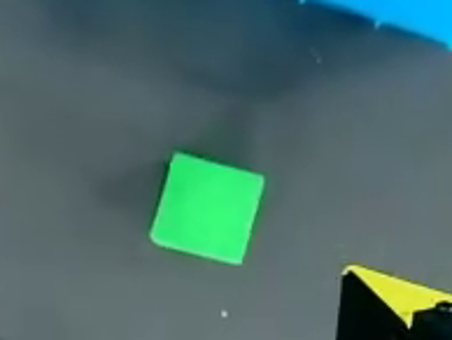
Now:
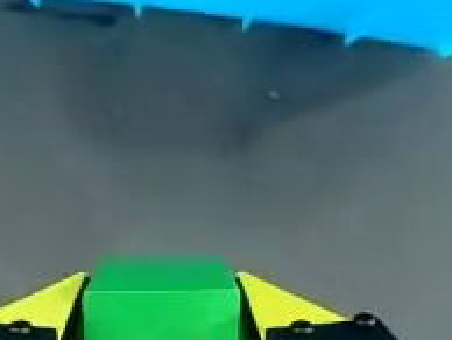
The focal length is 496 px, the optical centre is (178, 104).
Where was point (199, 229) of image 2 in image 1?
[245, 159]
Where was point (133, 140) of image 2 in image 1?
[200, 80]
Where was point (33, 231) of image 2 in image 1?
[105, 147]
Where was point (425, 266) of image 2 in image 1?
[425, 218]
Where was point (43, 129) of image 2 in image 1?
[125, 63]
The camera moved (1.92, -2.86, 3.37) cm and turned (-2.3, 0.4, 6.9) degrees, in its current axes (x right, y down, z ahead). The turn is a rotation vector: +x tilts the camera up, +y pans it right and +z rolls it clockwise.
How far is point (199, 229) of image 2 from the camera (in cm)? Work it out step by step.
In image 1: (245, 159)
Lens distortion: small
Corrected for the turn = (245, 159) rotated by (2.3, -0.4, -6.9) degrees = (246, 131)
Parallax in y = 131 − 229 = -98 px
Pixels from centre = 131 − 104 = 27 px
Depth = (focal length × move down − pixels from centre × move ahead) / parallax = (496 × (-2.86) − 27 × 3.37) / (-98) = (-1418.56 − 90.99) / (-98) = -1509.55 / (-98) = 15.4 cm
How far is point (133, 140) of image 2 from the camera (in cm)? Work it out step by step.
In image 1: (200, 80)
Lens distortion: small
Corrected for the turn = (200, 80) rotated by (2.3, -0.4, -6.9) degrees = (192, 58)
Parallax in y = 58 − 140 = -82 px
Pixels from centre = 58 − 104 = -46 px
Depth = (focal length × move down − pixels from centre × move ahead) / parallax = (496 × (-2.86) − (-46) × 3.37) / (-82) = (-1418.56 − (-155.02)) / (-82) = -1263.54 / (-82) = 15.4 cm
